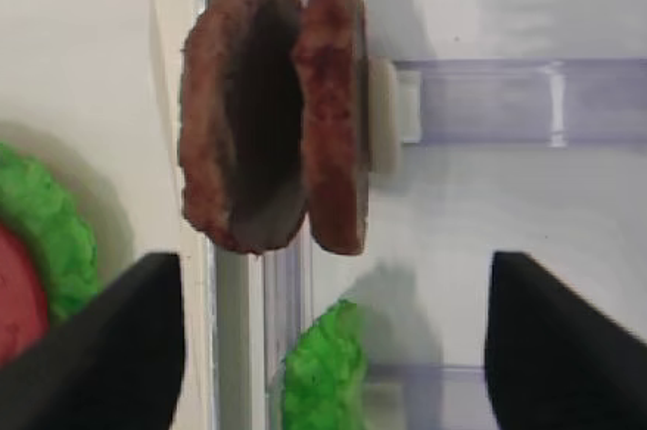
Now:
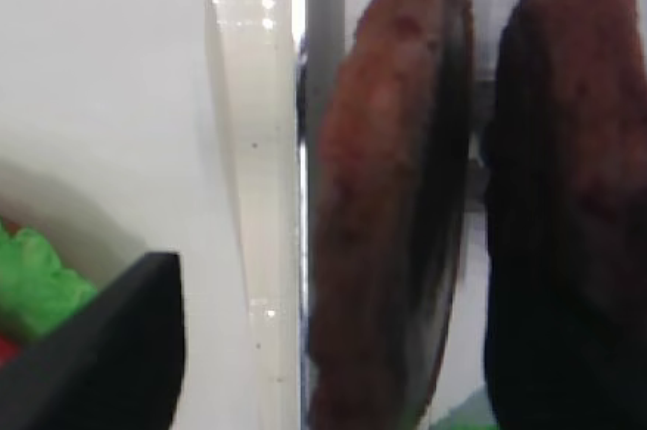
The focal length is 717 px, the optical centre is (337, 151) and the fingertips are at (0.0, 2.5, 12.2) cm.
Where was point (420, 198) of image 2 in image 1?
[237, 77]
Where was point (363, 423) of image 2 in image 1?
[206, 199]
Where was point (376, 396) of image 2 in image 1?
[212, 181]
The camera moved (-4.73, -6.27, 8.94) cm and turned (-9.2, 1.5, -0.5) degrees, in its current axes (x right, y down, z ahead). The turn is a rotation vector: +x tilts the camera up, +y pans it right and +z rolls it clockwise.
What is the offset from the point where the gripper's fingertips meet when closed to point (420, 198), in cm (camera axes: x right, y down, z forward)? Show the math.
Same point in image 1: (237, 77)
Lens distortion: small
Corrected for the turn = (237, 77) rotated by (9.2, -1.5, 0.5) degrees = (216, -44)
Shift in y = -44 - 198 = -242 px
Pixels from centre = -44 - 151 = -195 px
Depth = (focal length * move down - pixels from centre * move ahead) / shift = (717 * (-6.27) - (-195) * 8.94) / (-242) = (-4495.59 - (-1743.3)) / (-242) = -2752.29 / (-242) = 11.4 cm
Right of the camera = (x - centre x) * depth / focal length = (420 - 337) * 11.4 / 717 = 1.3 cm
Down from the camera = (y - centre y) * depth / focal length = (198 - 151) * 11.4 / 717 = 0.7 cm
Offset = (right, down, depth) - fingertips = (1.3, 0.7, 11.4) - (0.0, 2.5, 12.2) = (1.3, -1.8, -0.8) cm
Would the fingertips close on that exact spot? no
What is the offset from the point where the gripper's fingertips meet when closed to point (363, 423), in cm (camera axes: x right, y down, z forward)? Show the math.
Same point in image 1: (206, 199)
Lens distortion: small
Corrected for the turn = (206, 199) rotated by (9.2, -1.5, 0.5) degrees = (186, 82)
Shift in y = 82 - 423 = -341 px
Pixels from centre = 82 - 151 = -69 px
Depth = (focal length * move down - pixels from centre * move ahead) / shift = (717 * (-6.27) - (-69) * 8.94) / (-341) = (-4495.59 - (-616.86)) / (-341) = -3878.73 / (-341) = 11.4 cm
Right of the camera = (x - centre x) * depth / focal length = (363 - 337) * 11.4 / 717 = 0.4 cm
Down from the camera = (y - centre y) * depth / focal length = (423 - 151) * 11.4 / 717 = 4.3 cm
Offset = (right, down, depth) - fingertips = (0.4, 4.3, 11.4) - (0.0, 2.5, 12.2) = (0.4, 1.8, -0.8) cm
Would the fingertips close on that exact spot? maybe
